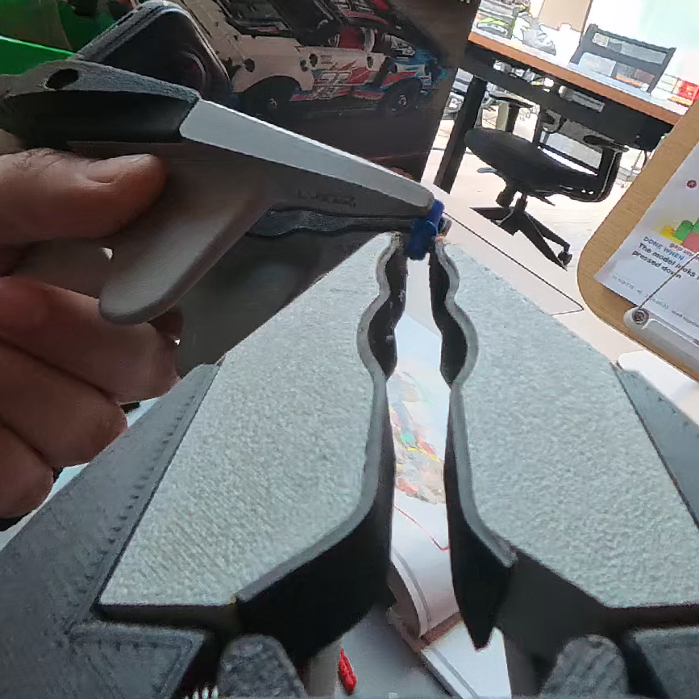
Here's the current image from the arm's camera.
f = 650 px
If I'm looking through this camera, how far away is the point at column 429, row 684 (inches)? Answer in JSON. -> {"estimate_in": 10.2}
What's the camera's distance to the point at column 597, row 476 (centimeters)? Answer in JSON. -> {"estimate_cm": 7.7}
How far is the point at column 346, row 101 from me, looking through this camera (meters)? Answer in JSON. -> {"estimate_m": 0.731}
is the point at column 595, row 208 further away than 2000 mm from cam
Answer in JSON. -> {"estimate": true}
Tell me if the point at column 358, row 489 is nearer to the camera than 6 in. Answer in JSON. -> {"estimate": true}
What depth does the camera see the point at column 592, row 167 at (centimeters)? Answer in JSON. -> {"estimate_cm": 262.4}
